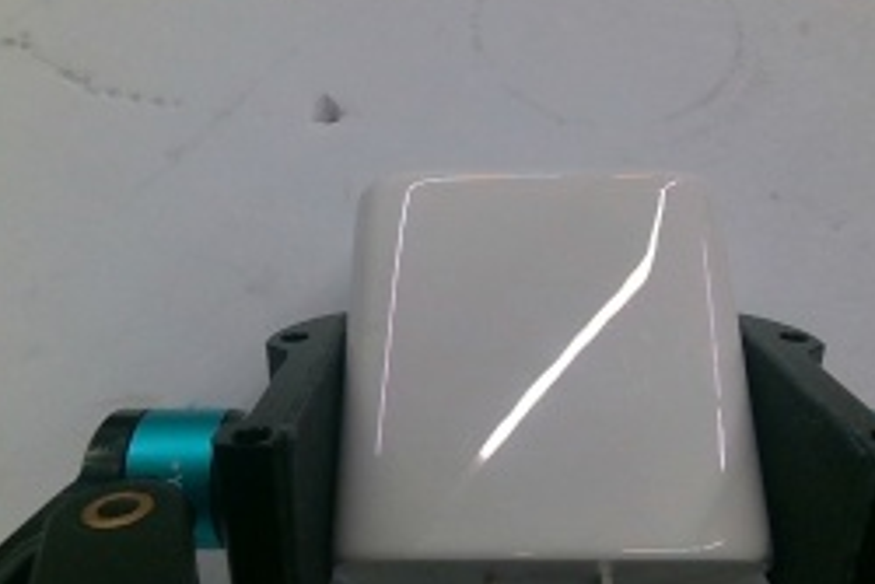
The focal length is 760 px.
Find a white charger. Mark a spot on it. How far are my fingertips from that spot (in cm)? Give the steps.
Where the fingertips would meet: at (534, 417), depth ≈ 11.4 cm
White charger: at (547, 445), depth ≈ 8.0 cm
Forward = object depth - fingertip depth = 8.0 - 11.4 = -3.4 cm
Right of the fingertips ≈ -0.1 cm
Down from the fingertips ≈ 0.1 cm
Total distance = √(forward² + right² + down²) = √((-3.4)² + (-0.1)² + 0.1²) = 3.4 cm
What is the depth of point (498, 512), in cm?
7.8
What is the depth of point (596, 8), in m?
0.144
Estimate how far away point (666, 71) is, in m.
0.138
